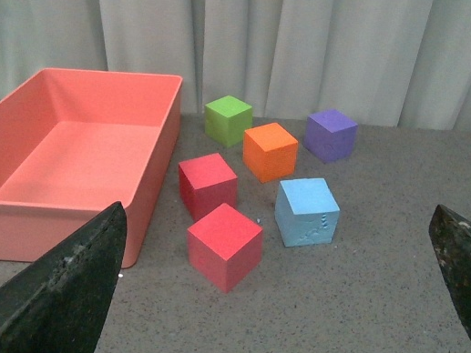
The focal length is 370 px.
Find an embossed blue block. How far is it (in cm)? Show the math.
Position in the image: (306, 206)
Edges: (304, 178), (310, 243)
Span in pixels = sqrt((310 - 304)^2 + (243 - 178)^2) = 65 px
Real span ≈ 8.1 cm
Distance from the camera = focal length * real span / span in pixels = 370 * 8.1 / 65 = 46.1 cm
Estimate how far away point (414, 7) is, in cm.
59.4
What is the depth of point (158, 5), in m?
0.612
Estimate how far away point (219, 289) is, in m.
0.393
